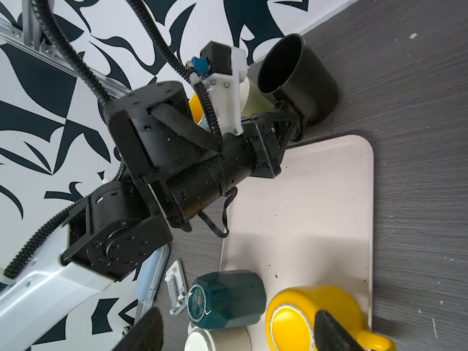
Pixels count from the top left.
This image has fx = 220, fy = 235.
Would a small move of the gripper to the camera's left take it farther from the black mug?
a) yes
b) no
a)

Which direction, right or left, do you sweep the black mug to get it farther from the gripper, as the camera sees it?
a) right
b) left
a)

